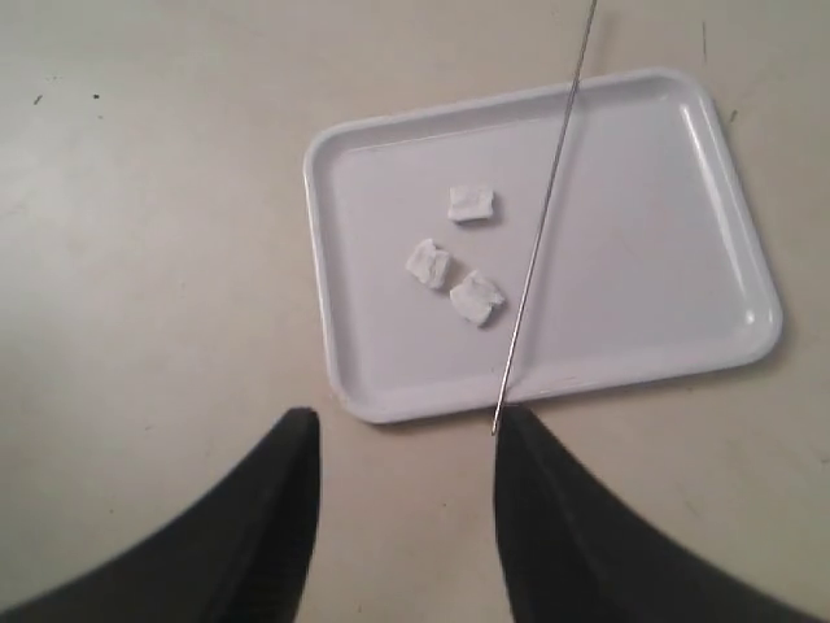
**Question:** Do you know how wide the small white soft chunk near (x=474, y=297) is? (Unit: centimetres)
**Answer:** roughly 2.6 cm

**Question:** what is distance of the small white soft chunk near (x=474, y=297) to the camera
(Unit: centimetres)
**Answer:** roughly 38.2 cm

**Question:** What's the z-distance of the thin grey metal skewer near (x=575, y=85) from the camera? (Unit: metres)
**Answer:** roughly 0.418 m

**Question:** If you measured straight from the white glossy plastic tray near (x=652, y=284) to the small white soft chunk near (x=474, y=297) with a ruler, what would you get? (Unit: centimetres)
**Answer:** roughly 10.7 cm

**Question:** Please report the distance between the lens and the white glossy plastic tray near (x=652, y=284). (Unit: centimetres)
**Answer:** roughly 38.4 cm

